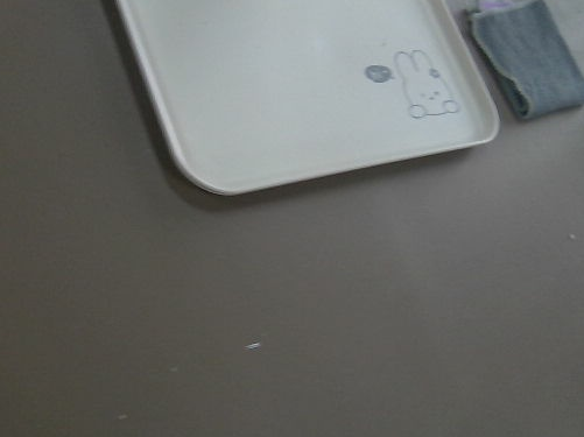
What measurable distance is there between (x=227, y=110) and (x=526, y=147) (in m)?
0.31

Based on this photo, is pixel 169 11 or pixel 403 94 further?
pixel 403 94

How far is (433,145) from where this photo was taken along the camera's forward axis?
1.499 ft

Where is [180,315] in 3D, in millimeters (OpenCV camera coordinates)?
(-65, 56, 311)

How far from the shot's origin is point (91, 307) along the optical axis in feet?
0.95

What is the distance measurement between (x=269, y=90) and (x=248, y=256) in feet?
0.42

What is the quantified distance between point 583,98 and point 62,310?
1.841 ft

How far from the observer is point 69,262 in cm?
29.1

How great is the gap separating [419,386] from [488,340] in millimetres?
80

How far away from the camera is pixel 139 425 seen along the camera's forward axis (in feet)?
0.92

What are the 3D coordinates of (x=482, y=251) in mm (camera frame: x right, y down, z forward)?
(154, 27, 450)

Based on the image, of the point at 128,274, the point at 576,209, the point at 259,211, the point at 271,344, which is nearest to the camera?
the point at 128,274

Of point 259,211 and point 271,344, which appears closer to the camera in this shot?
point 271,344

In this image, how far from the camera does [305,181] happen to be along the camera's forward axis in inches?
15.25

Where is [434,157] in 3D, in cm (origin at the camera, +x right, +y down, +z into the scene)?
(11.8, -5.0, 45.9)

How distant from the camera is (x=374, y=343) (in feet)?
1.22

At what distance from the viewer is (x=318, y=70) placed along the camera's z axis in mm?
423

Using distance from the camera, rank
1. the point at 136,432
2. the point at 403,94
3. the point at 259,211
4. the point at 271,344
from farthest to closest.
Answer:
the point at 403,94 → the point at 259,211 → the point at 271,344 → the point at 136,432

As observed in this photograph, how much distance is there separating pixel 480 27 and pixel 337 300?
0.33 meters

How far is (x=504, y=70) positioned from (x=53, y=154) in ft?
1.38

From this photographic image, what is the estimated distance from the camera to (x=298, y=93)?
405mm

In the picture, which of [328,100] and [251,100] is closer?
[251,100]

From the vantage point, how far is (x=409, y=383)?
1.224ft
